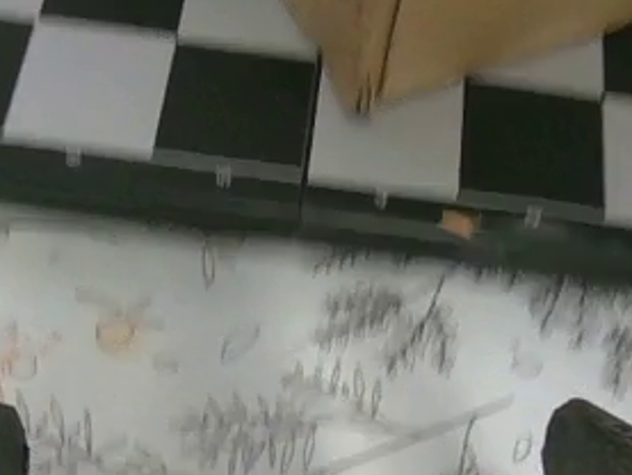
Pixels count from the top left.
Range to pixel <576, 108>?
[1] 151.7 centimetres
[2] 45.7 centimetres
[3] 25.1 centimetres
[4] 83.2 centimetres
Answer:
[3]
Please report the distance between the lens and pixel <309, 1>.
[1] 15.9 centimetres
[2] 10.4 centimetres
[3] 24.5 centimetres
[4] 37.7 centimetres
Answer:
[3]
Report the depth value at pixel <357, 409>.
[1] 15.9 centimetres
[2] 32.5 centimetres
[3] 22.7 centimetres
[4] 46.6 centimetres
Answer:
[3]
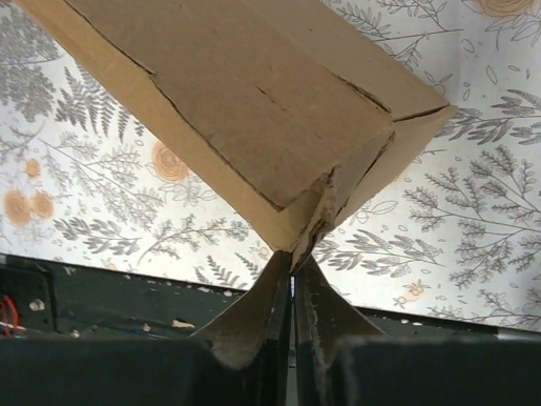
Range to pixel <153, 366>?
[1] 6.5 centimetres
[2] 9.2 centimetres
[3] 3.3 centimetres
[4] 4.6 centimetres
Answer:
[3]
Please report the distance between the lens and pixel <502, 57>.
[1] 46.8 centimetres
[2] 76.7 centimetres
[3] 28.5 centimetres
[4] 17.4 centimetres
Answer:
[3]
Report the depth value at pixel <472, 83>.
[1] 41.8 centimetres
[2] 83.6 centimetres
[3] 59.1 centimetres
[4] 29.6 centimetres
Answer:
[4]
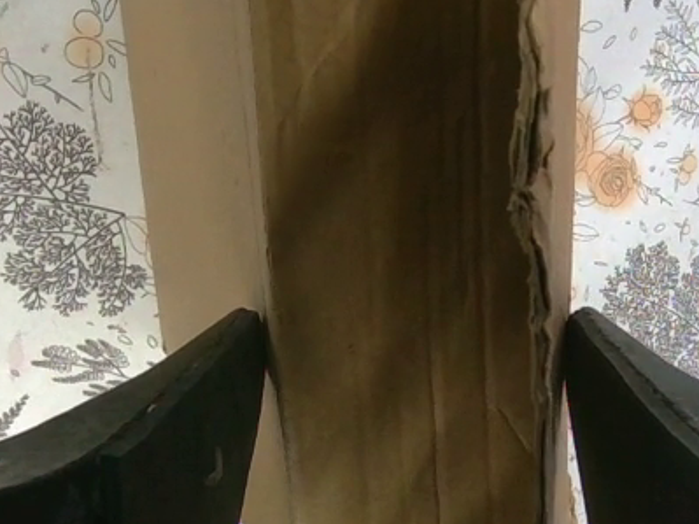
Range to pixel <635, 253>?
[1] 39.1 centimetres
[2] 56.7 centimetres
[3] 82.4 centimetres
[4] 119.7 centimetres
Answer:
[1]
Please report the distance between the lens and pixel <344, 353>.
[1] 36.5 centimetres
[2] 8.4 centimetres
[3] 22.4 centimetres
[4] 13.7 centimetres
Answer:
[4]
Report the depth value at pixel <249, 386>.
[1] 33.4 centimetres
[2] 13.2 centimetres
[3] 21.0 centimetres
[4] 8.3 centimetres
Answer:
[2]
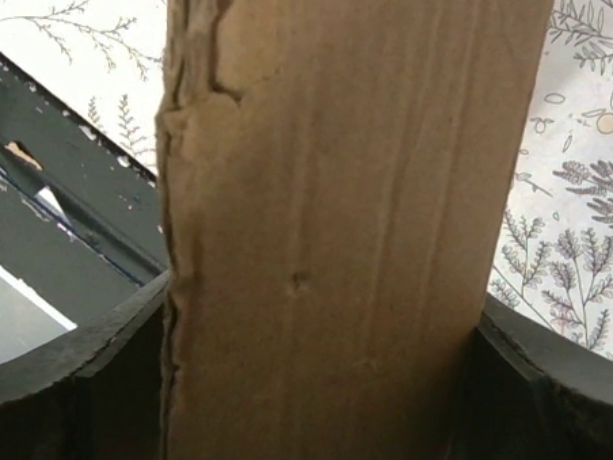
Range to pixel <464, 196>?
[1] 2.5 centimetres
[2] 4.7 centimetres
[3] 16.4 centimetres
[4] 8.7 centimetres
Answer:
[4]
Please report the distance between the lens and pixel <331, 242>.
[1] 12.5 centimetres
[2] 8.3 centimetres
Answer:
[2]
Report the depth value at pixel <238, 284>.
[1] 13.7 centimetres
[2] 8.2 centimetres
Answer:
[2]
